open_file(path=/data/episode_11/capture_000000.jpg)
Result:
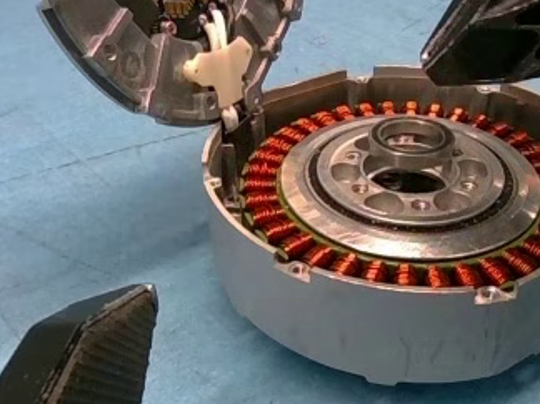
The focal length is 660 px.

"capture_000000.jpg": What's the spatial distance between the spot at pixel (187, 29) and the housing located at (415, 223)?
6.9 cm
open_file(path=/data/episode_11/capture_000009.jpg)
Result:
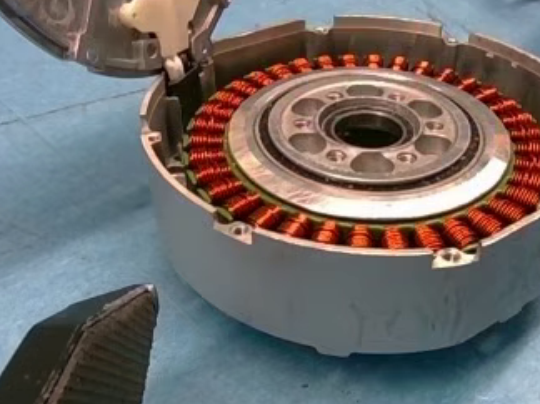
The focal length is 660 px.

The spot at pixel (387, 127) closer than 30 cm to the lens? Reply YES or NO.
YES
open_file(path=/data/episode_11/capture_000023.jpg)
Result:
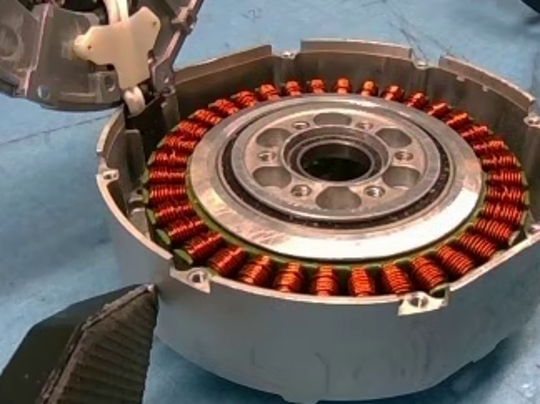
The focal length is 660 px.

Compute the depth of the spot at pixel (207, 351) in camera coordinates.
10.9 cm
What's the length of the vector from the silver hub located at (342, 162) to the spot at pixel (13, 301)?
7.5 cm
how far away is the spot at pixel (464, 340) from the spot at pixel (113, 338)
5.6 cm
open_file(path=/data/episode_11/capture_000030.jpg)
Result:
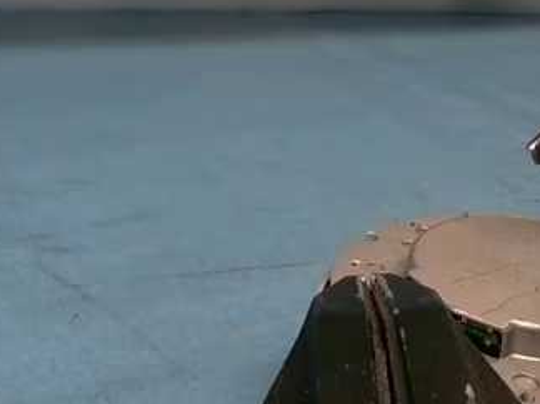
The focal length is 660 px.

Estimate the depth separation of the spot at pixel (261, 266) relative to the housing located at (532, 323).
11.4 cm
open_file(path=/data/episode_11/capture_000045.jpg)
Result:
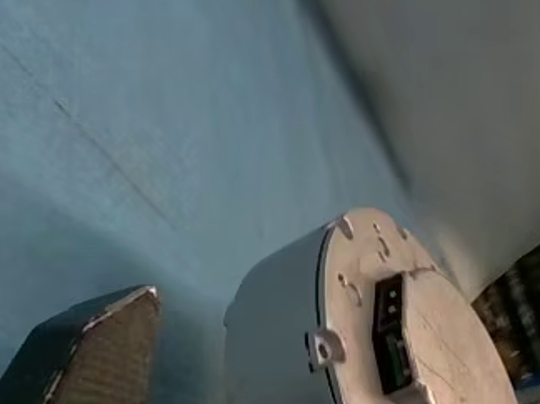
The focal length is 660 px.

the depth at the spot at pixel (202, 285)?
20.5 cm
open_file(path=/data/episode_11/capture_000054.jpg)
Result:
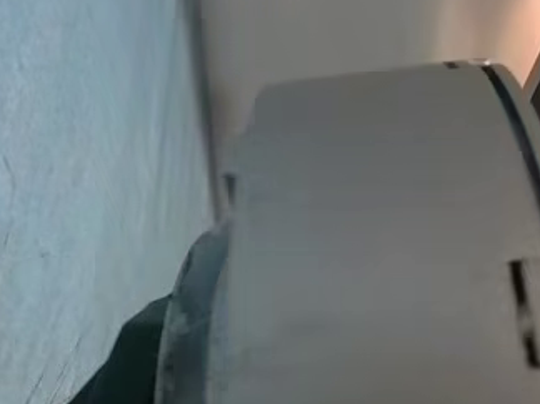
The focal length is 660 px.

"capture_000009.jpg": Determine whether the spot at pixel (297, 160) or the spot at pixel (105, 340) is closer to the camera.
the spot at pixel (105, 340)
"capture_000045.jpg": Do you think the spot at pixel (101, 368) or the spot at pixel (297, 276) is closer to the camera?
the spot at pixel (101, 368)
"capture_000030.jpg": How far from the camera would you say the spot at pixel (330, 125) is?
36.2 cm
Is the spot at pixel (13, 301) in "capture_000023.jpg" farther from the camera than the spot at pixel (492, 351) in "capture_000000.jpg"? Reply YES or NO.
YES
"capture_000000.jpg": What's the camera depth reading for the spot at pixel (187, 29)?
15.3 cm
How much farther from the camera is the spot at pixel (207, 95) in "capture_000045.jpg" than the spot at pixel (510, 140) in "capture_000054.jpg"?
18.4 cm
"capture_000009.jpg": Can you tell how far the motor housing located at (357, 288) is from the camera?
10.3 cm
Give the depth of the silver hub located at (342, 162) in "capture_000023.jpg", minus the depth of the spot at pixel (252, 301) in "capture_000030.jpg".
-6.8 cm
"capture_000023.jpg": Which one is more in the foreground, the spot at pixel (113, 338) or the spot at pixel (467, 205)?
the spot at pixel (113, 338)
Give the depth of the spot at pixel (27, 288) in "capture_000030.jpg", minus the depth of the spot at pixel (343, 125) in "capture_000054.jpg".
12.7 cm
